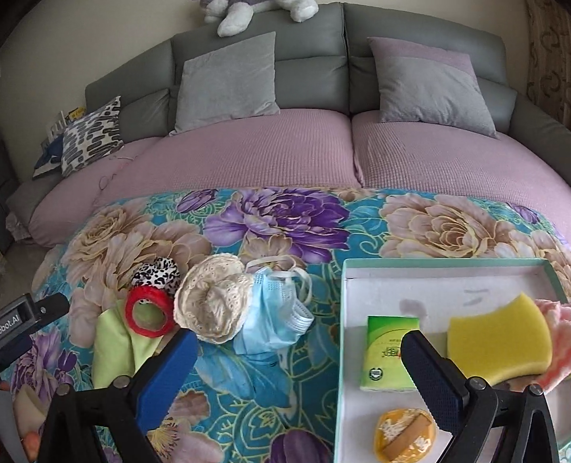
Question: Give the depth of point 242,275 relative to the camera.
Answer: 0.203 m

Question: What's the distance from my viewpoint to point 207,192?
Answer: 0.419 m

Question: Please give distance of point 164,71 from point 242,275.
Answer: 1.213 m

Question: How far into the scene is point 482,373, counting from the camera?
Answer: 0.114 m

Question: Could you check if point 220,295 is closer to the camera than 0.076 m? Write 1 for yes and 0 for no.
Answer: 0

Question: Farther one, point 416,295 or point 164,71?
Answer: Point 164,71

